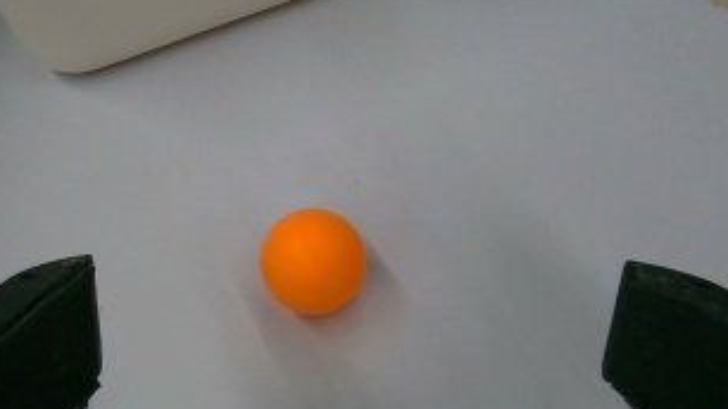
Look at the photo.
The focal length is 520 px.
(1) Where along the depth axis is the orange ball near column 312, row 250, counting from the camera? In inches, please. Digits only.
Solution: 7.1
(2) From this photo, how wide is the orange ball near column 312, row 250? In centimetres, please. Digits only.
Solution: 3.8
